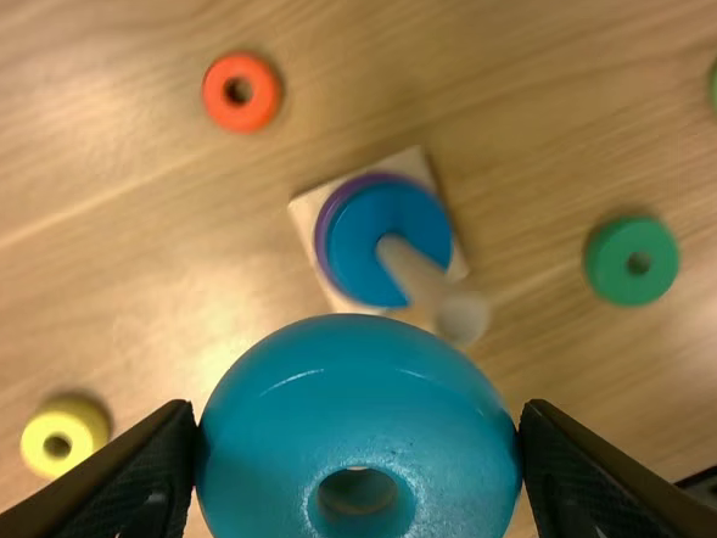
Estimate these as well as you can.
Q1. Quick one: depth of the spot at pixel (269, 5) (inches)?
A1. 10.8 inches

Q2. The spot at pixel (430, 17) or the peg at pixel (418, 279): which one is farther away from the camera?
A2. The spot at pixel (430, 17)

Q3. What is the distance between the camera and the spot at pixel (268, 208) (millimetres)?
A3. 294 millimetres

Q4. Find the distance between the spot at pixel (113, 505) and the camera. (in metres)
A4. 0.060 metres

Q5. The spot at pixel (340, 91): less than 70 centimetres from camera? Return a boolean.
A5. True

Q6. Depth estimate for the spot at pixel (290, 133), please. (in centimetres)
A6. 28.7 centimetres

